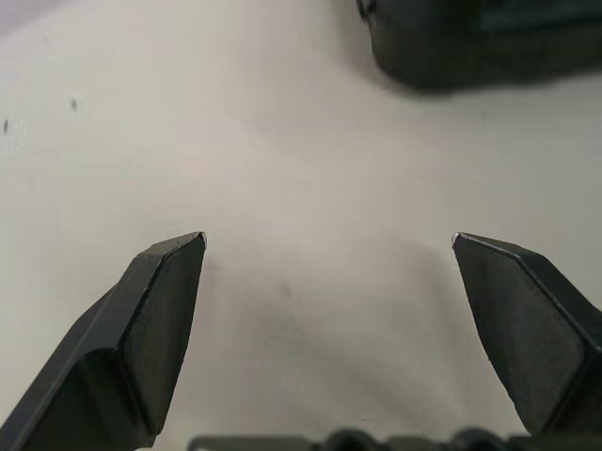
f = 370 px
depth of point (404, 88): 15 centimetres
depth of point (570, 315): 6 centimetres
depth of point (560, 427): 6 centimetres
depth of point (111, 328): 6 centimetres
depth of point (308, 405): 10 centimetres
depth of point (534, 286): 7 centimetres
